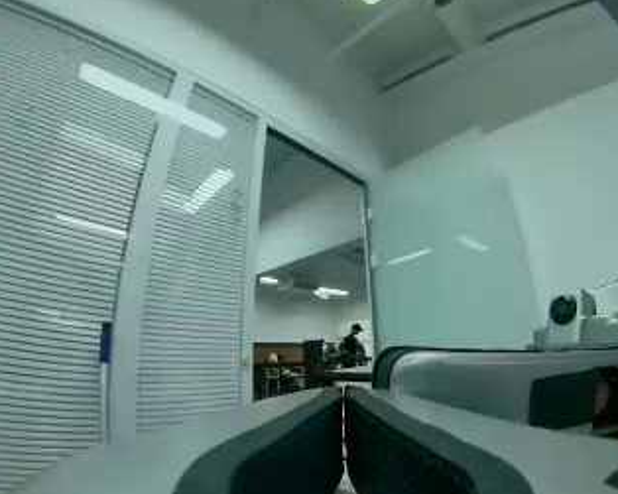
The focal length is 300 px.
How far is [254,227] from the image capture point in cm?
138.9

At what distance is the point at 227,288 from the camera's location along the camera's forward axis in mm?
1222

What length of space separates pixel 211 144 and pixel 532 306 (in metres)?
1.723

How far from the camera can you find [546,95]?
1541mm

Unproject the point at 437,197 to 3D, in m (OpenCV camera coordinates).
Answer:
(0.776, -0.298, 1.682)

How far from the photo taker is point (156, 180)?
1.114m

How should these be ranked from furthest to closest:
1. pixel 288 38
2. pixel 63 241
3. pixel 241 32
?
pixel 288 38 → pixel 241 32 → pixel 63 241

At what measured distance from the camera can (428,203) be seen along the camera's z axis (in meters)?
1.730

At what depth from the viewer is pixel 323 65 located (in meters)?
2.151

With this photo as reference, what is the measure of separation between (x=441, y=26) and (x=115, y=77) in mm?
2577

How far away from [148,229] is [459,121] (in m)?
2.224

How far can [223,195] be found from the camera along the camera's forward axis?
1313 mm

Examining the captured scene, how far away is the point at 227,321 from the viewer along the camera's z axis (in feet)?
3.881

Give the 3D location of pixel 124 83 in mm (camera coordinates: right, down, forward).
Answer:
(-805, -697, 1089)

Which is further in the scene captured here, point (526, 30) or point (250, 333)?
point (526, 30)

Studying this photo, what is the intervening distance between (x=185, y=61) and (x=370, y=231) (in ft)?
4.996

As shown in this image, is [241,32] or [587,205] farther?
[241,32]

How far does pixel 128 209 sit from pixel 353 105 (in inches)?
76.65

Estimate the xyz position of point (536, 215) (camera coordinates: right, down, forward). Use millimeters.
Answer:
(1317, -180, 1450)

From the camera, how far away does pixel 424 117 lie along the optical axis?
7.638ft

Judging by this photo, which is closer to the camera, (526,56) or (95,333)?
(95,333)

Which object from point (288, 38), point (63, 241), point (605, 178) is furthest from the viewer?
point (288, 38)

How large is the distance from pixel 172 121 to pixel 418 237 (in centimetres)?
147.7
